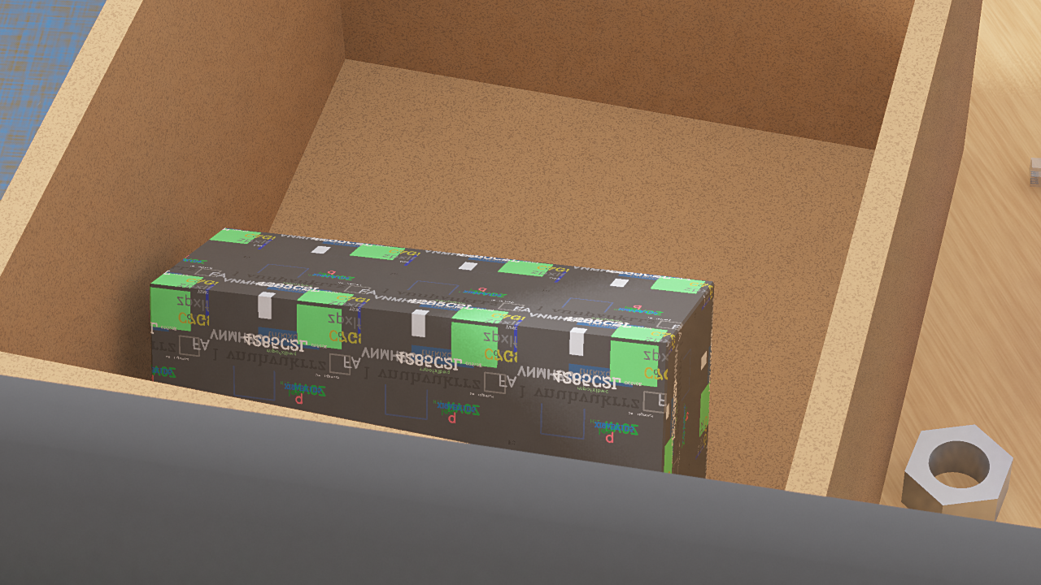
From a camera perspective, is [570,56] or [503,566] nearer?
[503,566]

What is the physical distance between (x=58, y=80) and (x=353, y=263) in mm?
1510

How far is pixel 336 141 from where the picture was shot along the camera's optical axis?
4.428 feet

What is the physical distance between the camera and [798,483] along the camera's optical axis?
0.938 metres

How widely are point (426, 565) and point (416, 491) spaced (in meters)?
0.014

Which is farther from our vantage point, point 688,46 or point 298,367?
point 688,46

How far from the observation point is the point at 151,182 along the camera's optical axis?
3.749ft

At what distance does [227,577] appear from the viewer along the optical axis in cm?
56.6

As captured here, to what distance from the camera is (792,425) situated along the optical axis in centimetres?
123.4

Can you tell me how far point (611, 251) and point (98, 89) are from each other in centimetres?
30.8

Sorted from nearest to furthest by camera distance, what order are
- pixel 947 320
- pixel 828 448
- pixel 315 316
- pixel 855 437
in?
pixel 828 448 < pixel 855 437 < pixel 315 316 < pixel 947 320

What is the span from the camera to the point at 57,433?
571 millimetres

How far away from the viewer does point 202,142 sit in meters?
1.197

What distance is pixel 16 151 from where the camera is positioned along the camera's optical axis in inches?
100.38

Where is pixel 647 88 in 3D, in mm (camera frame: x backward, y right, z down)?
(-1348, 57, -92)

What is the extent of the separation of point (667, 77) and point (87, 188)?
351mm

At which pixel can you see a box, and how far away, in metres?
(446, 345), 1.091 metres

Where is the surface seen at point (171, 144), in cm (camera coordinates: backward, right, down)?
(-115.8, -13.5, -5.8)
